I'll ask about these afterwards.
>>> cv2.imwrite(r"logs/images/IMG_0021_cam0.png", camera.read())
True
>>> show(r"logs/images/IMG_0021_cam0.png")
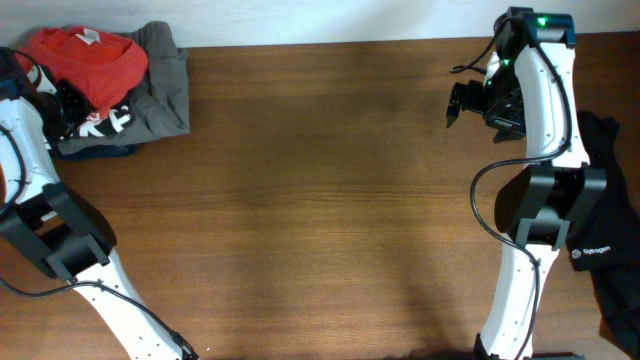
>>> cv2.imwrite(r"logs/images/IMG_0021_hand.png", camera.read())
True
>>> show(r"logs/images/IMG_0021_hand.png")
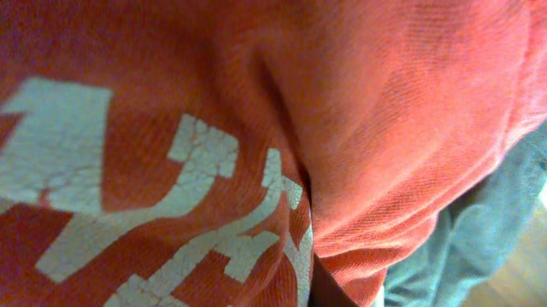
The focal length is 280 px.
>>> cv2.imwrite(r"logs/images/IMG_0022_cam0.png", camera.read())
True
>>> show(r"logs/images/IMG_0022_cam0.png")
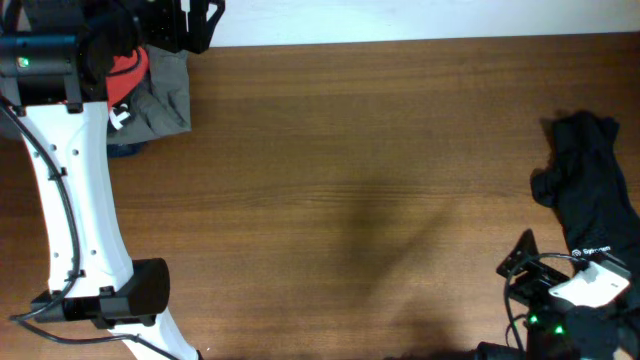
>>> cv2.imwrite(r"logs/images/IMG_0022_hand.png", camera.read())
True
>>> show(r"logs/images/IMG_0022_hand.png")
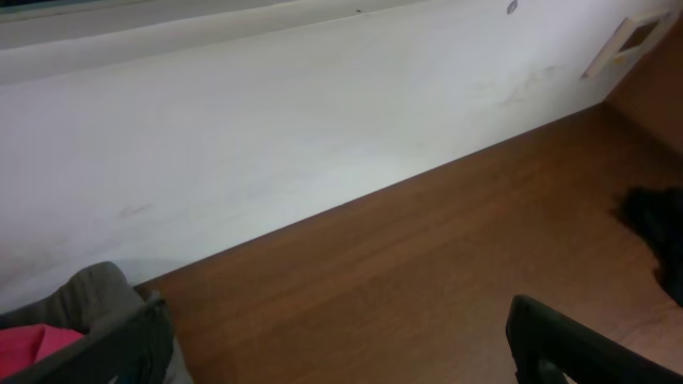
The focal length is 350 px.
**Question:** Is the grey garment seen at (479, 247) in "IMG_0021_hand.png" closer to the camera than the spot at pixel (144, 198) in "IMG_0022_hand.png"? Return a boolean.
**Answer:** true

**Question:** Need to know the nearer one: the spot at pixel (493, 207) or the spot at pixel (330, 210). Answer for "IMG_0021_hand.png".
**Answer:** the spot at pixel (330, 210)

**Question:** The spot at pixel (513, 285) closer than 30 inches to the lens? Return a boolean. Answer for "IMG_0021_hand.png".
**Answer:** true

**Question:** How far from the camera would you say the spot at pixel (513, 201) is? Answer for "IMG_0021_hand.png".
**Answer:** 7.0 inches

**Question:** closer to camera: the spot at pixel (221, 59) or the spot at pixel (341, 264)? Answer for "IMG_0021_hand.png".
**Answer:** the spot at pixel (221, 59)

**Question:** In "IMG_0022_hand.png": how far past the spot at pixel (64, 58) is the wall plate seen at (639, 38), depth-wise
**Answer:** 16.7 inches

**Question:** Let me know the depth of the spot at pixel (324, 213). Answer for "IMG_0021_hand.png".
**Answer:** 3.7 inches

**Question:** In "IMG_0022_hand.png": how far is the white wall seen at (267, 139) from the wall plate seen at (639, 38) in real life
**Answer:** 30.8 inches

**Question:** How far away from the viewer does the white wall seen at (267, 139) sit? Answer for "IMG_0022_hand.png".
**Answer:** 17.1 inches

